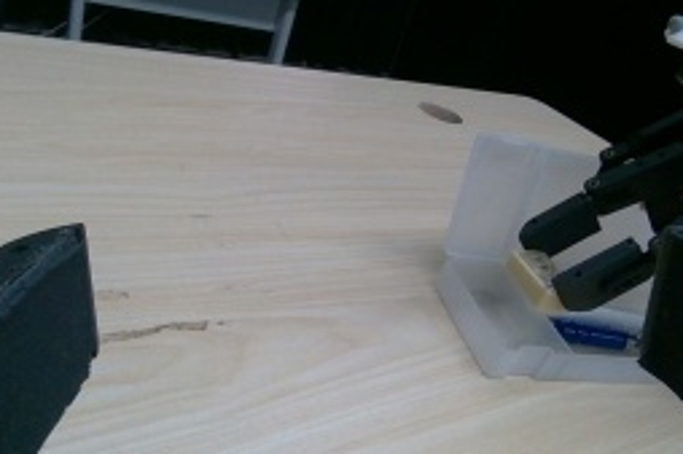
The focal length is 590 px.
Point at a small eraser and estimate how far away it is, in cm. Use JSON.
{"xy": [528, 264], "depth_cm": 28.9}
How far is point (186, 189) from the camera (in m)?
0.348
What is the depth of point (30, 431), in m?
0.074
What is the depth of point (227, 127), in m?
0.434
